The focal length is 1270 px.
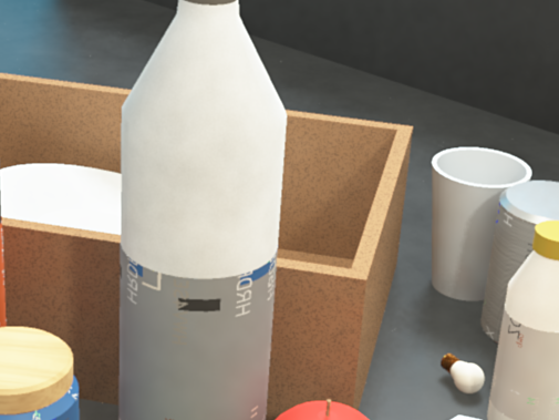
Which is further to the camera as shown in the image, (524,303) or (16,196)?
(16,196)

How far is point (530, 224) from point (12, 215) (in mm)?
365

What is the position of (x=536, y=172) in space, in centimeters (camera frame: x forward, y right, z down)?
(123.1, 24.7, -3.6)

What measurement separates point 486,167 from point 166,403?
1.307ft

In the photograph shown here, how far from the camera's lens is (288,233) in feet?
3.400

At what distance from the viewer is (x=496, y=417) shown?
2.727 feet

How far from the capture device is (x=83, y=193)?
0.993m

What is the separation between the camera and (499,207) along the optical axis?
905 mm

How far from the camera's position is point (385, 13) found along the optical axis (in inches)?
56.06

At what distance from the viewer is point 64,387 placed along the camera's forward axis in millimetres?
625

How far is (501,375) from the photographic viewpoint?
0.819 m

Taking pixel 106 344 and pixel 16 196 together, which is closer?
pixel 106 344

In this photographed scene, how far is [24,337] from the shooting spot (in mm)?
647

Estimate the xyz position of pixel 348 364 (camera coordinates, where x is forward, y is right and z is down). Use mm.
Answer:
(784, 42, 95)

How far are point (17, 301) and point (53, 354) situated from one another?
188 millimetres

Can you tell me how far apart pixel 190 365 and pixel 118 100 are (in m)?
0.374
